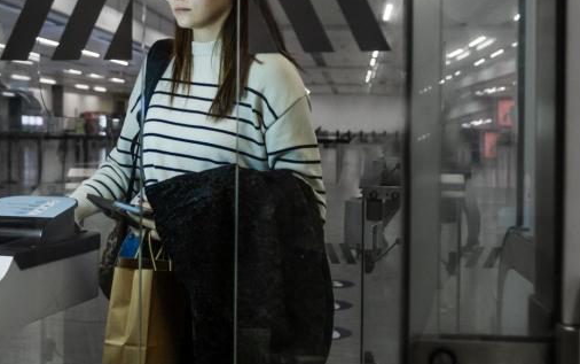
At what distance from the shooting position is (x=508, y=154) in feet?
4.32

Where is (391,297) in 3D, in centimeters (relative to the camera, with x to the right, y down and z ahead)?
(25, 28, 197)

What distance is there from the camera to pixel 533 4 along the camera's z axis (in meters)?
1.27

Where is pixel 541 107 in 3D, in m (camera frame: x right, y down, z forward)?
(0.38, -0.12, 1.19)

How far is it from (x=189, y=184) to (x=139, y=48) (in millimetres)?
359

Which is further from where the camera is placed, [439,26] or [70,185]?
[70,185]

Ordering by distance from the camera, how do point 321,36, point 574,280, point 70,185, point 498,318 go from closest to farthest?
point 574,280 < point 498,318 < point 321,36 < point 70,185

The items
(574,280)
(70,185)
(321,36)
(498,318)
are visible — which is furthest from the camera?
(70,185)

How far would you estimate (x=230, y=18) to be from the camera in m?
1.90

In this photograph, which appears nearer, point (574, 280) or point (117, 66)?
point (574, 280)

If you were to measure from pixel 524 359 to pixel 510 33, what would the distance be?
52cm

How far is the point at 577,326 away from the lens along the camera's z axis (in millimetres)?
1137

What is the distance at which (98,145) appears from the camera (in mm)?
3908

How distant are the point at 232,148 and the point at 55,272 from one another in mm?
698

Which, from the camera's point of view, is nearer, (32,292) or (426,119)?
(426,119)

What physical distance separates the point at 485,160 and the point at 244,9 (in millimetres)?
740

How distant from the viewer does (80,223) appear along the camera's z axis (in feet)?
6.79

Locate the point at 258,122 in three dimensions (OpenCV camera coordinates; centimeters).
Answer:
(-8, -14, 185)

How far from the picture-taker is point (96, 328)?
2699 millimetres

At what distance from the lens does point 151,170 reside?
1.97 meters

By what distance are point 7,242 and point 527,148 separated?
51.8 inches

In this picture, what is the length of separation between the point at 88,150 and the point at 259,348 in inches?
93.3

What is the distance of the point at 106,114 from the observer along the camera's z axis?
2.60 meters
